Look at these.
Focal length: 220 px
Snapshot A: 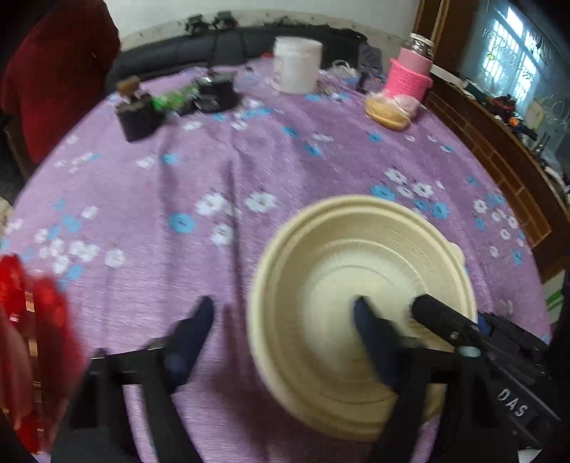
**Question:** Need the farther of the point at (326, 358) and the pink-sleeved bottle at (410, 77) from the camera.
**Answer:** The pink-sleeved bottle at (410, 77).

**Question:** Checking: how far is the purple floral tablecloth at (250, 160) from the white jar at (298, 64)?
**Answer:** 0.228 m.

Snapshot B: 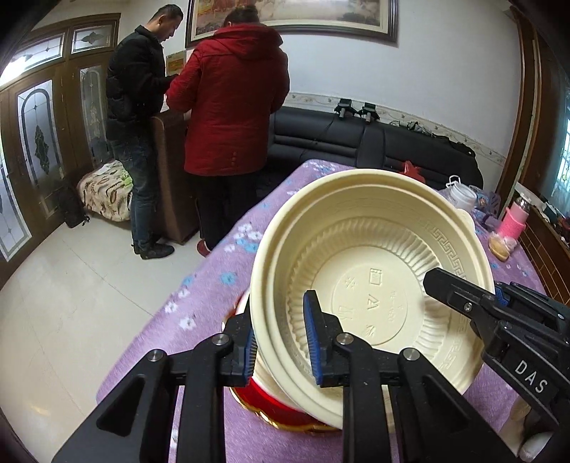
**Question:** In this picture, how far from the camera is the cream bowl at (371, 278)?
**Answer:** 0.139 m.

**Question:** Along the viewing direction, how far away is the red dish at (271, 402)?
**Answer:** 0.142 m.

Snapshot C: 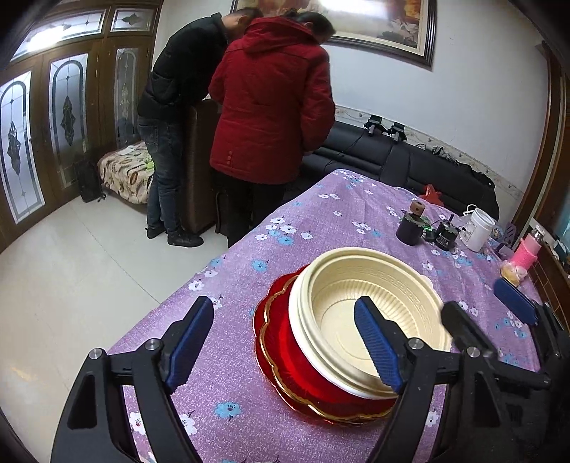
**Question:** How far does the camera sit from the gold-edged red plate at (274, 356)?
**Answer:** 0.154 m.

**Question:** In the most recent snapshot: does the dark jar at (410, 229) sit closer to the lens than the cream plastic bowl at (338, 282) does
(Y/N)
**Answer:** N.

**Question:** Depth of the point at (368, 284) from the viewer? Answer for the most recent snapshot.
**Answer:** 0.214 m.

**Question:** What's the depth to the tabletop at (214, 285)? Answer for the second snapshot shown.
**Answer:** 0.295 m.

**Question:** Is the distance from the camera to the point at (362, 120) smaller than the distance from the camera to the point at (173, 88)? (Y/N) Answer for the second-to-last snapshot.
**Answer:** N.

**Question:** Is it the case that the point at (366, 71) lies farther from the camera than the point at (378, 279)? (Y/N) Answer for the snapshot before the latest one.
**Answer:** Y.

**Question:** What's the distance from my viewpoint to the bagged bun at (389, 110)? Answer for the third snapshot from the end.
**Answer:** 0.286 m.

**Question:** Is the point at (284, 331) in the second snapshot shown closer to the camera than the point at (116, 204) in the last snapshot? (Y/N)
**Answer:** Y.

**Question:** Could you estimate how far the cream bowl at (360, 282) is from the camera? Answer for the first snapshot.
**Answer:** 0.149 m.

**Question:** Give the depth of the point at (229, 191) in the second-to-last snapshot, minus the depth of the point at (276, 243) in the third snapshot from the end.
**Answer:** 0.918 m.

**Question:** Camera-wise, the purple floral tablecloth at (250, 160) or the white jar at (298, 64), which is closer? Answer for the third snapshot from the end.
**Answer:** The purple floral tablecloth.

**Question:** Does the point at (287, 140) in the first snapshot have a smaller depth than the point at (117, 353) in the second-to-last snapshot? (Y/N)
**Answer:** Y.

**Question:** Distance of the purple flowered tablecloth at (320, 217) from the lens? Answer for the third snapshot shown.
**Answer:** 0.443 m.

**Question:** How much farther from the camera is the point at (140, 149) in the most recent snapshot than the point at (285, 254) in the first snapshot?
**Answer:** 1.666 m.

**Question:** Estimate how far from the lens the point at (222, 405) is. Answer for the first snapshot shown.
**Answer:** 0.102 m.

